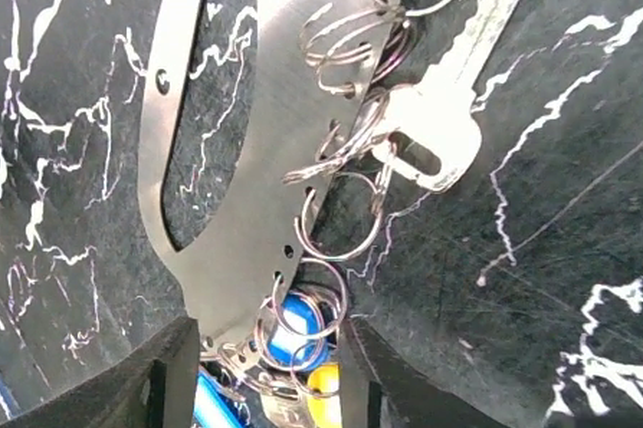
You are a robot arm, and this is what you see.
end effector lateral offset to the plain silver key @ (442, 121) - Right: 4 centimeters.
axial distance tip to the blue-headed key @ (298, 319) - 2 centimeters.
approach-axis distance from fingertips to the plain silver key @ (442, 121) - 3 centimeters.
